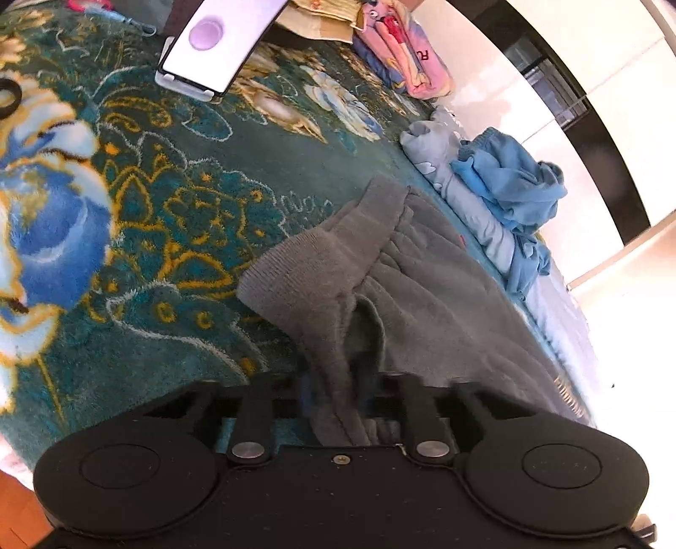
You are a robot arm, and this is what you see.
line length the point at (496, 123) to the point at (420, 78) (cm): 93.4
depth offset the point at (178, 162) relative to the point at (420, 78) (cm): -70.6
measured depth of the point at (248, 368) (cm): 14.7
